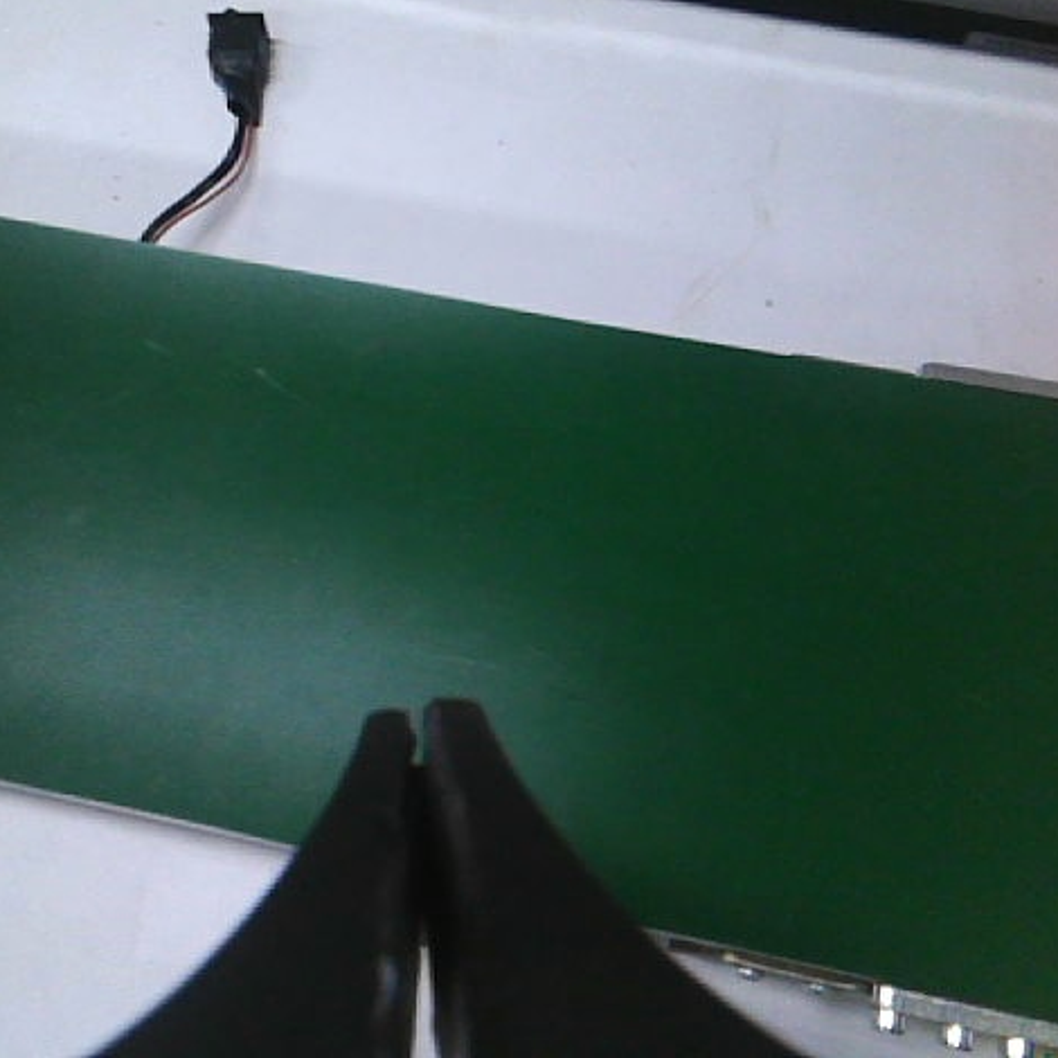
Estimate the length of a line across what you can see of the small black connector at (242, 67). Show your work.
True size ≈ 2.0 cm
Endpoints: (212, 67), (269, 67)
Apparent size = 269 - 212 = 57 px
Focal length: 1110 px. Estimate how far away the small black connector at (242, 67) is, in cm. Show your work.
Depth = focal length · true size / apparent size = 1110 · 2.0 / 57 = 38.9 cm
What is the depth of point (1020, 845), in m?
0.250
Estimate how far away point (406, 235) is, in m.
0.382
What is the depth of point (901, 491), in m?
0.277
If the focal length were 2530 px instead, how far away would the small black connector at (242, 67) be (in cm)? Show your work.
Depth = focal length · true size / apparent size = 2530 · 2.0 / 57 = 88.8 cm
